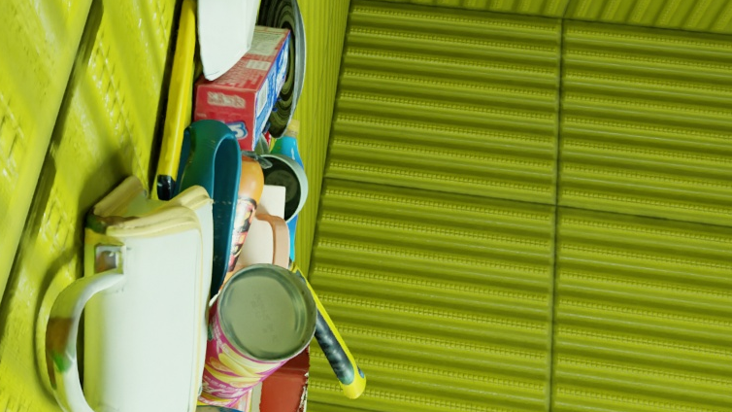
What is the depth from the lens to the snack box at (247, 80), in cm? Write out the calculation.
Edges: (289, 32), (240, 148)
Physical size across the view ≈ 11.7 cm
Apparent size = √((289 − 240)² + (148 − 32)²) = 126 px
Focal length ≈ 890 px
Distance from the camera = focal length × physical size ÷ apparent size = 890 × 11.7 ÷ 126 = 82.6 cm
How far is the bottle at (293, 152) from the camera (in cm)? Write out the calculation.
Edges: (283, 134), (295, 260)
Physical size across the view ≈ 17.8 cm
Apparent size = √((295 − 283)² + (260 − 134)²) = 127 px
Distance from the camera = focal length × physical size ÷ apparent size = 890 × 17.8 ÷ 127 = 124.7 cm
